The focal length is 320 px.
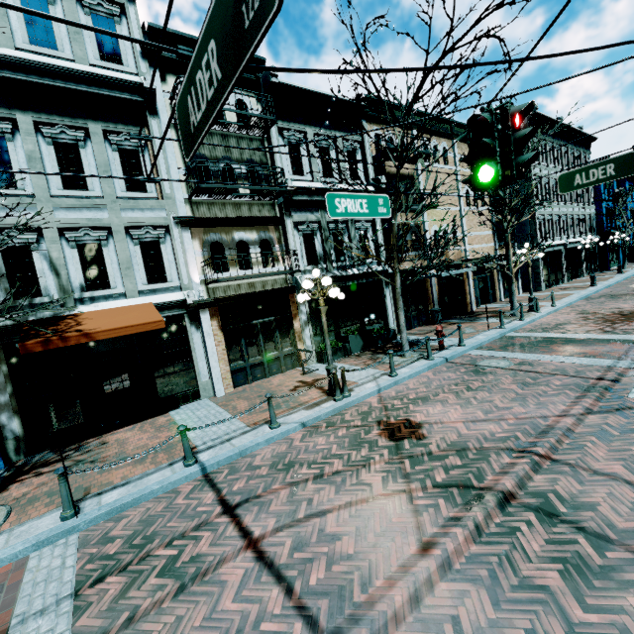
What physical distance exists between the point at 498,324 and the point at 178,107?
16415 millimetres

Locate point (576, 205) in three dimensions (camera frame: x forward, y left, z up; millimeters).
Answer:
(30109, -24605, 10585)

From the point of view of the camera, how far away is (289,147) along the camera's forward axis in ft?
43.1

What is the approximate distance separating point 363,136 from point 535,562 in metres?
16.2

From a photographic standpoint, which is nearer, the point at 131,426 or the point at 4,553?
the point at 4,553

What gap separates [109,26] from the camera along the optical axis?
9.70 metres

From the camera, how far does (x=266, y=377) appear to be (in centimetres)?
1238

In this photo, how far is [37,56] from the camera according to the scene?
8.46 metres

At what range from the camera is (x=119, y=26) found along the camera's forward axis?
9.82 m

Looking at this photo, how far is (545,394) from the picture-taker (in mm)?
7445

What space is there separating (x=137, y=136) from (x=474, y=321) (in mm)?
17072

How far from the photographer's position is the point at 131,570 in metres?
4.27

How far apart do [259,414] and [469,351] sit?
26.7ft

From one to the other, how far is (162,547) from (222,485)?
139 cm

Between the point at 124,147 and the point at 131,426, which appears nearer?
the point at 131,426

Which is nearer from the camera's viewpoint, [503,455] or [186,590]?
[186,590]

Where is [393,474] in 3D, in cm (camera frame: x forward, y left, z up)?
(541, -131, -268)

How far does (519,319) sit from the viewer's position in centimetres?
1540

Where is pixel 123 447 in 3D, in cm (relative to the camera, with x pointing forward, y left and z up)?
(806, 493, -331)

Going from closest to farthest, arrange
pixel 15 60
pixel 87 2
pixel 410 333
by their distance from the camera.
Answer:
pixel 15 60, pixel 87 2, pixel 410 333

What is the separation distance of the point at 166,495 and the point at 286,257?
9.43 metres

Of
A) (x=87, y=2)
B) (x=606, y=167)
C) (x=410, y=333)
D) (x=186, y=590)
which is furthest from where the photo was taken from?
(x=410, y=333)

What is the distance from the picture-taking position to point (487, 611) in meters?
3.06
